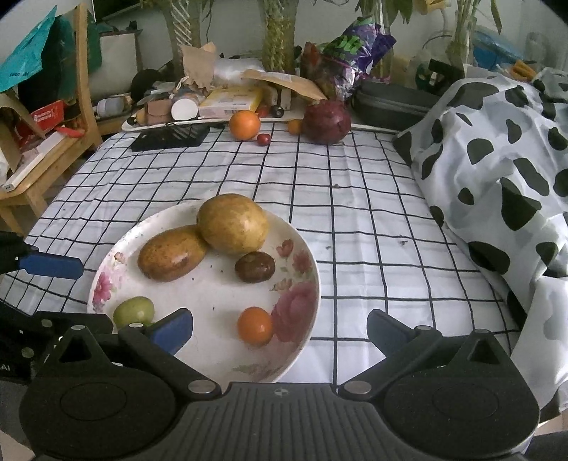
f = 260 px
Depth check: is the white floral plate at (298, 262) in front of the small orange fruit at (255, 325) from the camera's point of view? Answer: No
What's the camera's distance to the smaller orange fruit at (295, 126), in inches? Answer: 16.4 inches
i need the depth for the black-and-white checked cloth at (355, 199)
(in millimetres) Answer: 314 millimetres
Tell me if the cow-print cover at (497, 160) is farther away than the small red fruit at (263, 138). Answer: No
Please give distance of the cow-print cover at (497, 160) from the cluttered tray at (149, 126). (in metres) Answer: 0.612 metres
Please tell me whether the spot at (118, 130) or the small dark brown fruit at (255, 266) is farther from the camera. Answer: The spot at (118, 130)
